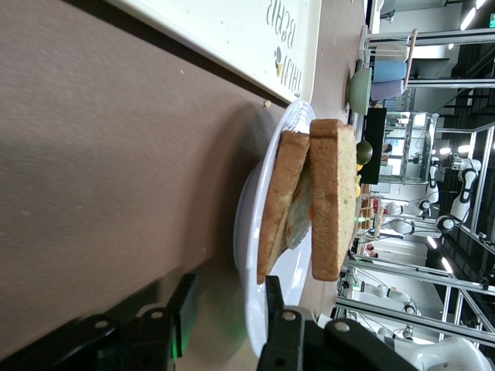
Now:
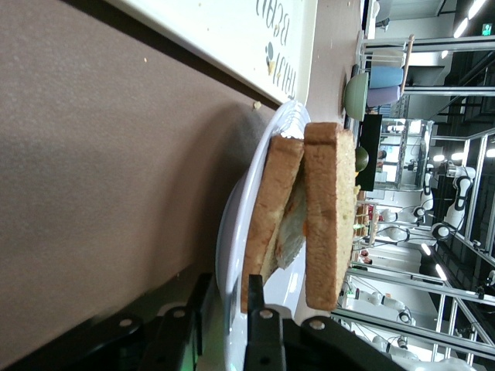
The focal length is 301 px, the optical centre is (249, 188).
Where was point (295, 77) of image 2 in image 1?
[301, 76]
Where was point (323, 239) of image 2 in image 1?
[327, 220]
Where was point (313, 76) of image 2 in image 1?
[317, 73]
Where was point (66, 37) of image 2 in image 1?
[133, 60]
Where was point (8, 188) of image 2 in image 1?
[98, 171]
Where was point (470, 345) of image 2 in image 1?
[476, 334]
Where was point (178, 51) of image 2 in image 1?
[205, 62]
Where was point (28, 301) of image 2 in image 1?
[109, 255]
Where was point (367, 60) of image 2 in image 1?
[371, 55]
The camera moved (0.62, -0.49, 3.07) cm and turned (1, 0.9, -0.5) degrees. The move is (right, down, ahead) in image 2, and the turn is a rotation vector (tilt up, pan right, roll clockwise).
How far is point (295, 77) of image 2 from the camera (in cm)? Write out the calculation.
In image 1: (301, 76)
Lens distortion: small
With the camera's turn undone = (301, 76) rotated by (-1, -0.9, 0.5) degrees = (297, 83)
Shift in y = 83 - 77 = 6 px, too small to triangulate
Estimated depth ~ 32.9 cm
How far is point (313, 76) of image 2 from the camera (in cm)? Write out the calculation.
In image 1: (317, 73)
Lens distortion: small
With the camera's turn undone = (317, 73) rotated by (-1, -0.9, 0.5) degrees = (313, 80)
Shift in y = 80 - 76 = 4 px, too small to triangulate
Estimated depth ~ 43.0 cm
